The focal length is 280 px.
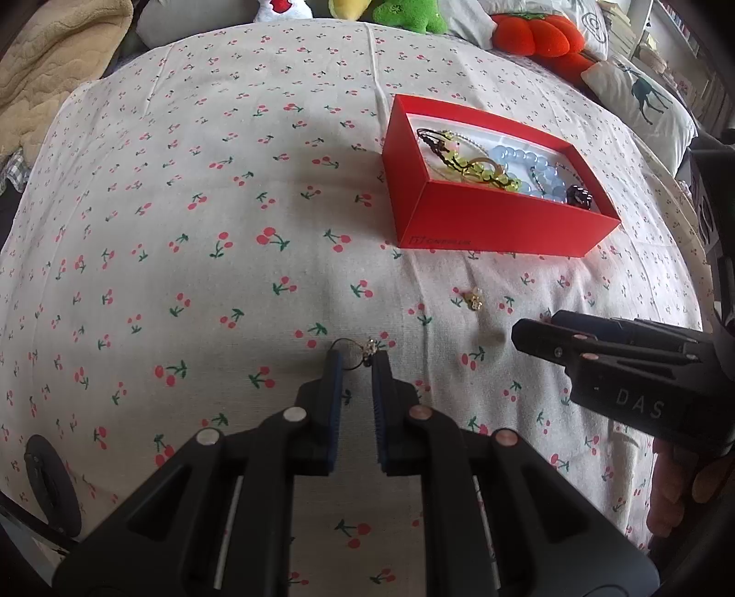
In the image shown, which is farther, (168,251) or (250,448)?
(168,251)

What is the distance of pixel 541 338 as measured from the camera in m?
0.12

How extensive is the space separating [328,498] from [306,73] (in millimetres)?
376

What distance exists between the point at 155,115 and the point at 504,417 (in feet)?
1.37

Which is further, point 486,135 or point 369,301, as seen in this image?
point 486,135

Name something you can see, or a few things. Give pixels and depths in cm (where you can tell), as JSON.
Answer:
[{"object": "orange cushion", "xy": [538, 36]}, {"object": "deer-print pillow", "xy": [643, 95]}, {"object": "small ring", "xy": [362, 351]}, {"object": "gold earring", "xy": [475, 299], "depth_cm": 15.7}, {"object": "beige blanket", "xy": [51, 59]}, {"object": "red box", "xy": [496, 230], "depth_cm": 15.4}]

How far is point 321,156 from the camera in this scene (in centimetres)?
18.7

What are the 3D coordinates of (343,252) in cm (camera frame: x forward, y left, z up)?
(15.3, 0.6, 2.0)

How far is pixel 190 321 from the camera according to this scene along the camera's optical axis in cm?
12.6

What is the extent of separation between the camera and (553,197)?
0.16 meters

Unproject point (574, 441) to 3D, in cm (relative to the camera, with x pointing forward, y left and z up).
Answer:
(11.6, -13.6, -9.4)

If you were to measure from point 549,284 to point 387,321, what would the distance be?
12.8 centimetres

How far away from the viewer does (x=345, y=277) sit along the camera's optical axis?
14.7cm

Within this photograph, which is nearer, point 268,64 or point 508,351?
point 508,351

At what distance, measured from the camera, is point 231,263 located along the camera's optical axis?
141 millimetres

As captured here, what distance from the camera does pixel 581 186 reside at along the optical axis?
0.17 meters

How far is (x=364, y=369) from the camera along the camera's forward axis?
12.9cm

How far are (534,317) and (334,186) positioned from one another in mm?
156
